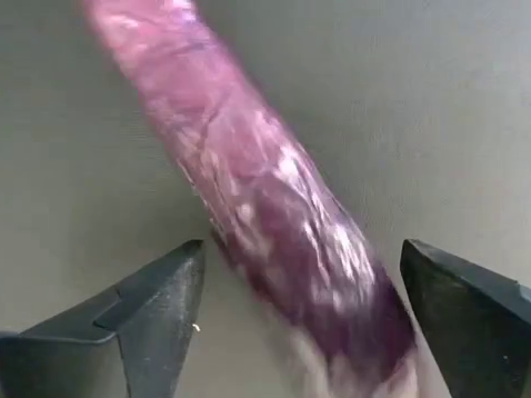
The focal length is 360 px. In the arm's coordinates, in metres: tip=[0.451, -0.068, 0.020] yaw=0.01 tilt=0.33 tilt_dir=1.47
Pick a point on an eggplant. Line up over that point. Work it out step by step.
Eggplant: at (257, 211)
Spot straight below the gripper: (314, 260)
Error right in the image ≈ -0.017 m
Error up in the image ≈ 0.015 m
Image right, in the arm's axes = (cos(yaw), sin(yaw)) = (cos(0.01), sin(0.01)) = (1.000, 0.010)
Image up, in the arm's axes = (-sin(yaw), cos(yaw)) = (-0.010, 1.000)
Move = error right × image right + error up × image up = -0.017 × (1.000, 0.010) + 0.015 × (-0.010, 1.000) = (-0.017, 0.015) m
Goal = tip + move = (0.451, -0.068) + (-0.017, 0.015) = (0.434, -0.053) m
Distance to move = √((-0.017)² + 0.015²) = 0.023 m
Lined up before moving (within 0.02 m)? 0.023 ≥ 0.02, so no
